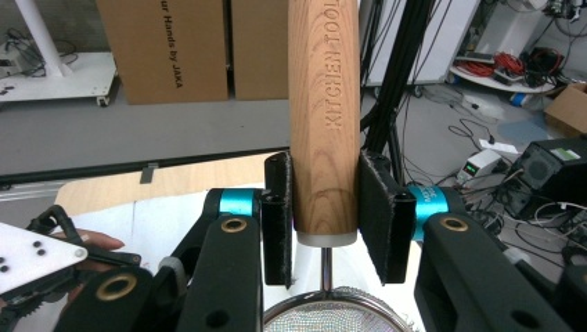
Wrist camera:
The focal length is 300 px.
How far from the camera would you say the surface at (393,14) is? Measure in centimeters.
About 159 cm.
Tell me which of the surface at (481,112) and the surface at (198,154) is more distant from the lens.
The surface at (481,112).
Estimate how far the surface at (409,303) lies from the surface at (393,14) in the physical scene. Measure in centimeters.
About 157 cm.
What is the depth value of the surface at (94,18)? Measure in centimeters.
About 209 cm.
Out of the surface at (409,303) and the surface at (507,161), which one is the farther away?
The surface at (507,161).
